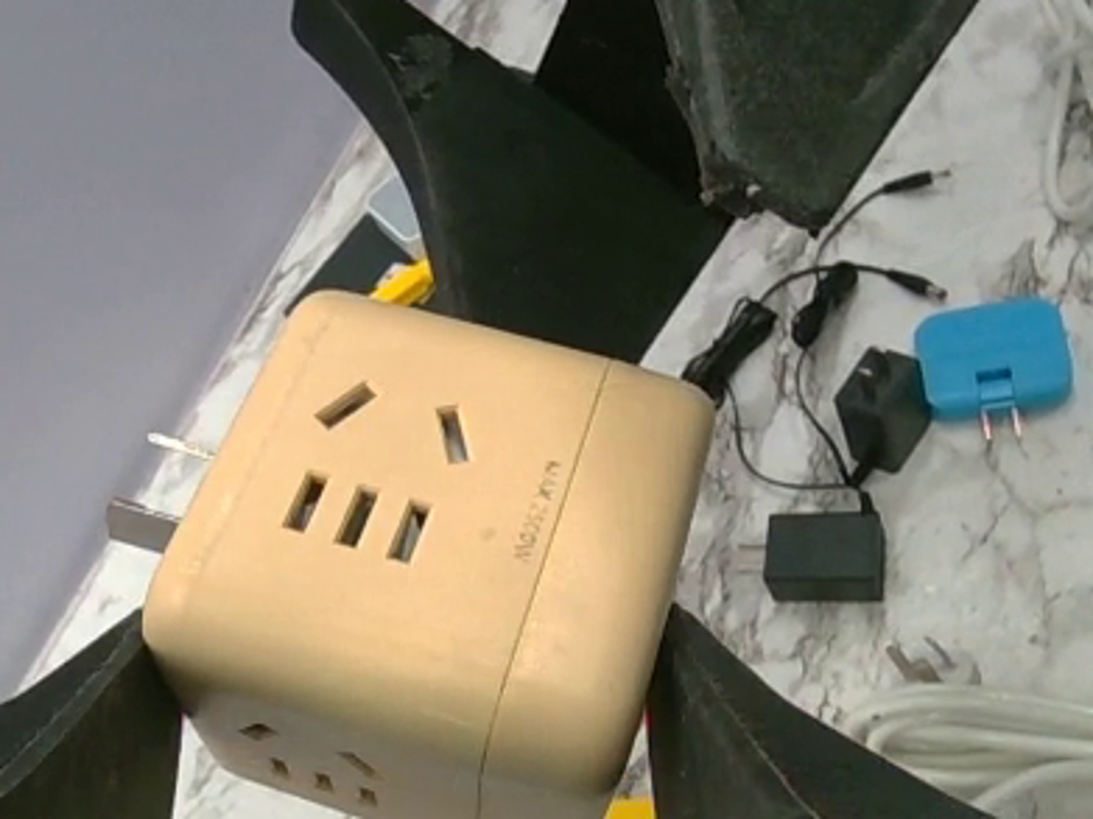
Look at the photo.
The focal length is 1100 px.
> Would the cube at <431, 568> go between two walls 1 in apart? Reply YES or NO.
NO
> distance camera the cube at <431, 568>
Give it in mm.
Maybe 123 mm.
